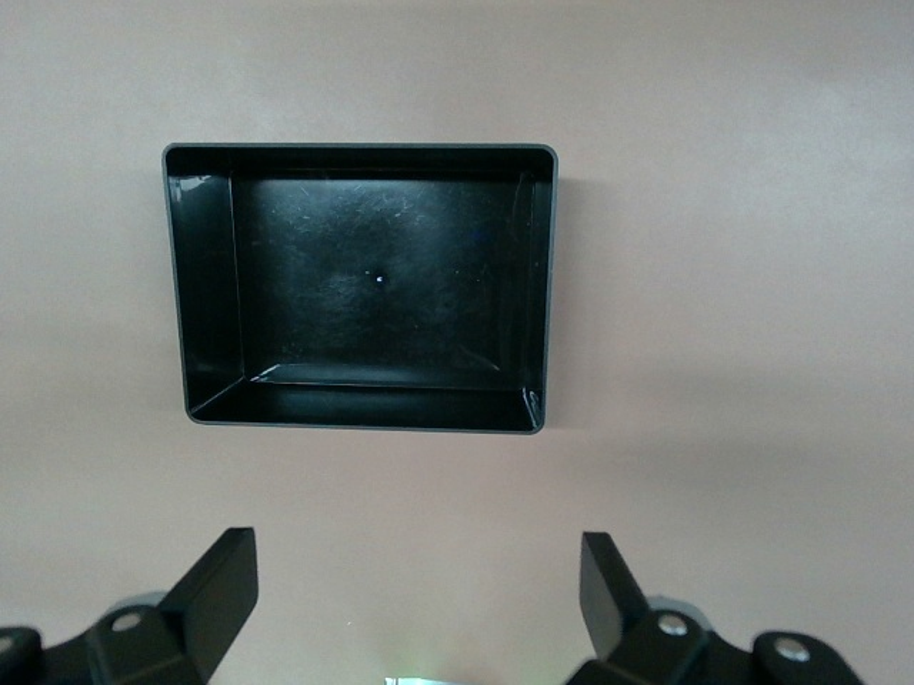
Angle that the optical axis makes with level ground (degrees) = 78
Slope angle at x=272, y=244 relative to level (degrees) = 1
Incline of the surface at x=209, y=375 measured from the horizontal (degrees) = 85
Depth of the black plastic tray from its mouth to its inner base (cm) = 9
